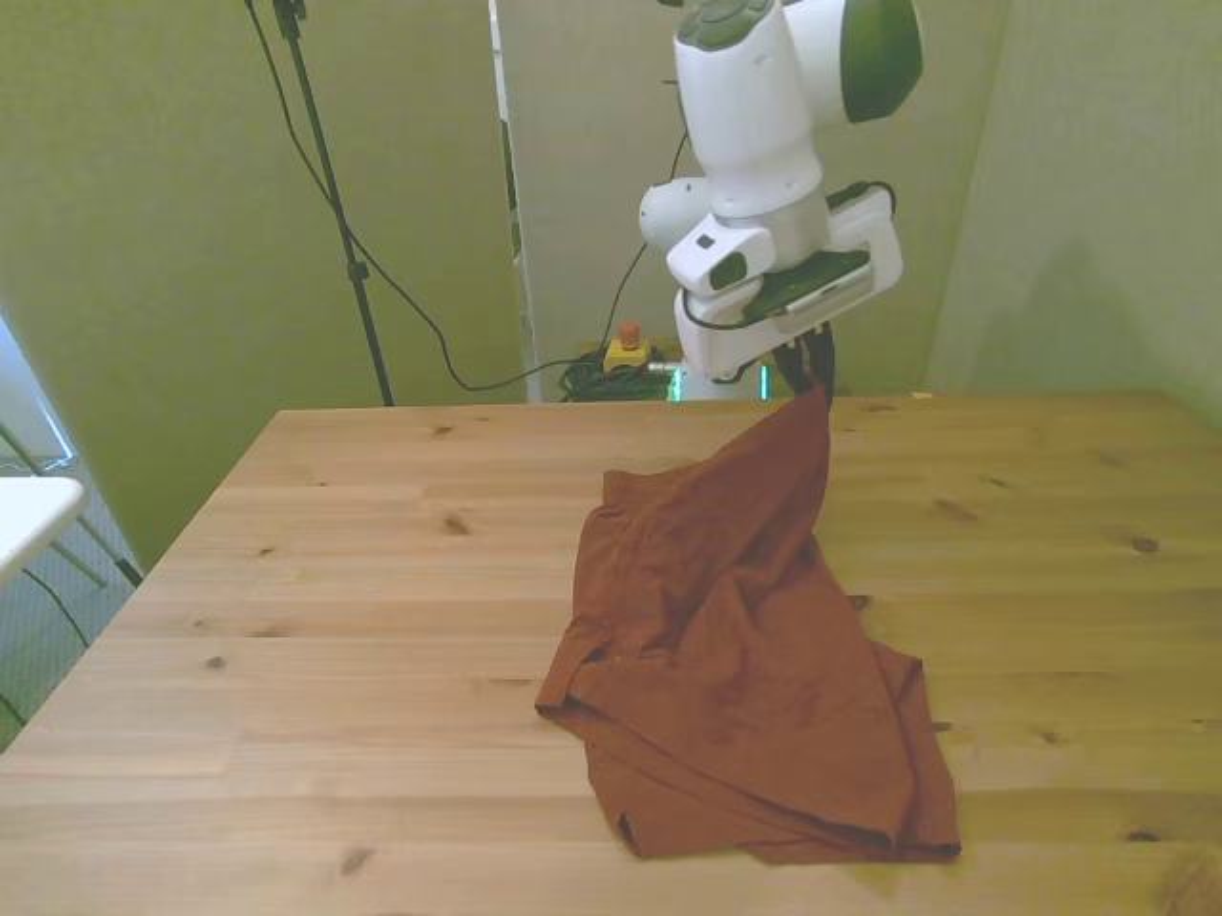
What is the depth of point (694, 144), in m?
0.551
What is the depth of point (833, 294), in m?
0.630
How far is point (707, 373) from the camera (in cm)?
62.9
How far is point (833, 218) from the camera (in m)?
0.611
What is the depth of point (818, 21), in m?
0.555
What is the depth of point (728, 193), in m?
0.557
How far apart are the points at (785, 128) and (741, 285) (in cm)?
11.6
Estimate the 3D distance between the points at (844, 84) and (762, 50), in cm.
10.3
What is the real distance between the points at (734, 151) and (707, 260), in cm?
8.1
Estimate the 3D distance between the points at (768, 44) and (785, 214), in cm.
11.2
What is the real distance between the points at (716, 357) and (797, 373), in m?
0.089
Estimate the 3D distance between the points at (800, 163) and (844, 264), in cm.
11.0
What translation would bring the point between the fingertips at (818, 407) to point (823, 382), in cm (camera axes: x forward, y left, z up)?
-2.7, 0.2, 2.1
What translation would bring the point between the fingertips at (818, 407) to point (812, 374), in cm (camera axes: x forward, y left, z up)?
-3.5, 1.5, 2.7
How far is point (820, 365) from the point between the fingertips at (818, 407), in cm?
5.2
